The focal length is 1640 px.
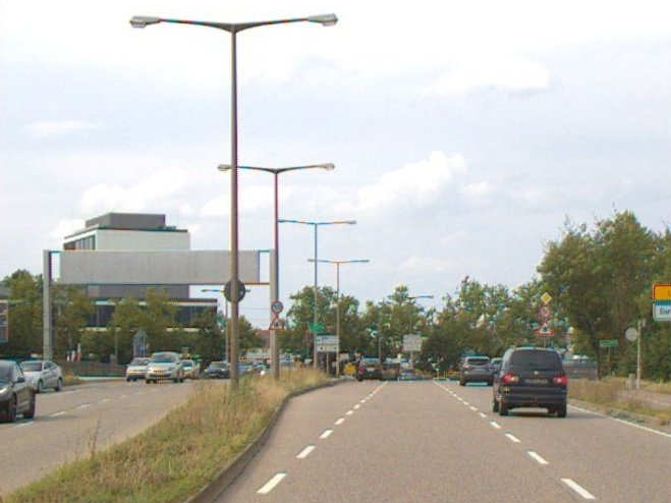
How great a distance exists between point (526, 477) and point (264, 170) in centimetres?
6081

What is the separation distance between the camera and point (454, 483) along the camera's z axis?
1910 cm

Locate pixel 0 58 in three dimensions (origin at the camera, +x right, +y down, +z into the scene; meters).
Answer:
(-2.08, -1.14, 10.42)

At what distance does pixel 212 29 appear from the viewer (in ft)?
149

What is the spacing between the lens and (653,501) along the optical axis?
1711 centimetres

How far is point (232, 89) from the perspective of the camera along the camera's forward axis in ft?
149

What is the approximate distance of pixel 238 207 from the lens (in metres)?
45.2

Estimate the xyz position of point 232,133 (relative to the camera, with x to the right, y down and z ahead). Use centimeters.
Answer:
(-278, -305, 4528)

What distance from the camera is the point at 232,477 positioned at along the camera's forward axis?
732 inches

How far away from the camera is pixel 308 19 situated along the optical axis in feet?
149

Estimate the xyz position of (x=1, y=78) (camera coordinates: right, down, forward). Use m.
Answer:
(-2.07, -1.02, 10.40)

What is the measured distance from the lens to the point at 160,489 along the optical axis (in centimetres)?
1473

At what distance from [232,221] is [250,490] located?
90.1 feet

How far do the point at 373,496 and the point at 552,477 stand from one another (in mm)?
3804

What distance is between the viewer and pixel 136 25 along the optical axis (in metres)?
45.7
